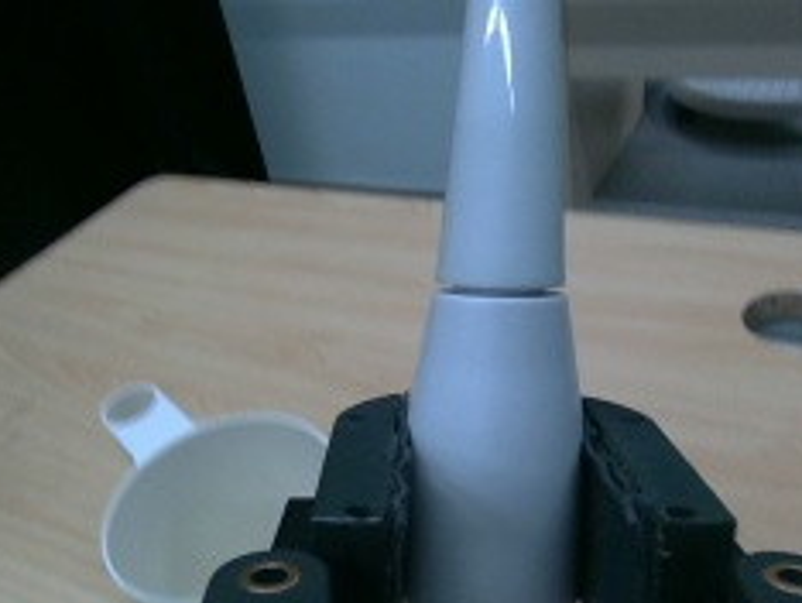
Could a parallel gripper set to 1.1 centimetres close around the handle at (145, 419)? (yes/no)

no

Which is the closer of the two, the white electric toothbrush at (491, 399) or the handle at (145, 419)? Answer in a sentence.

In the comparison between the white electric toothbrush at (491, 399) and the handle at (145, 419), the closer to the camera is the white electric toothbrush.

